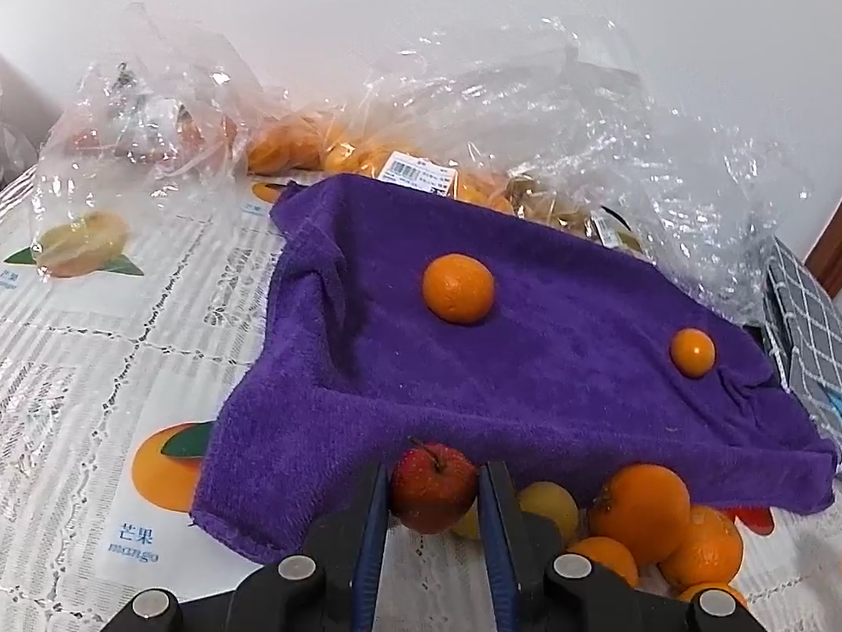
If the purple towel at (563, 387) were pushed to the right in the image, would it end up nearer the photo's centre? no
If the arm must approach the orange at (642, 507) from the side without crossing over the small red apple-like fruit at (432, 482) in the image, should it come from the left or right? right
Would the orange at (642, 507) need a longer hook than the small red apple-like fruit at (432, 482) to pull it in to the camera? yes
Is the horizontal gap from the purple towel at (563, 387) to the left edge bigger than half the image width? yes
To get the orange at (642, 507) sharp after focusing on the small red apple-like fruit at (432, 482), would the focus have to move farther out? yes
